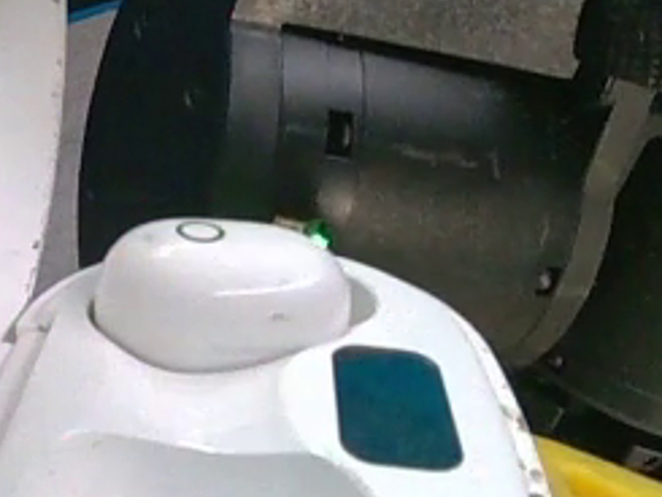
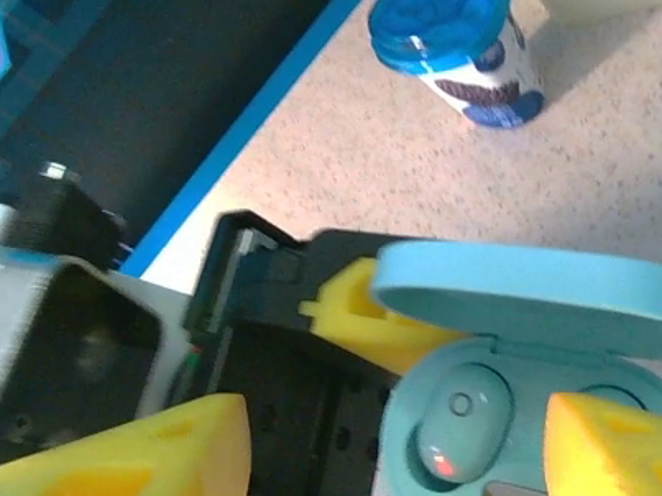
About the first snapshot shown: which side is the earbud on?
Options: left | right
left
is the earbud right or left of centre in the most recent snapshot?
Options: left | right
right
